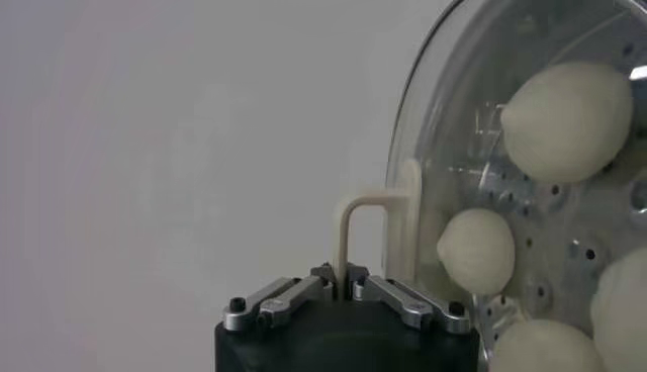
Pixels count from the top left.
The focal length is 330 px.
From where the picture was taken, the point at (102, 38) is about 42cm away.
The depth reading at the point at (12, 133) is 44cm.
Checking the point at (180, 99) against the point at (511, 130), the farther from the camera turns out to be the point at (180, 99).
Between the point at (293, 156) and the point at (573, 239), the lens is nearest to the point at (573, 239).
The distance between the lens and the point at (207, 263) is 47cm.
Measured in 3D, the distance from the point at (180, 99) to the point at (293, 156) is 17cm.
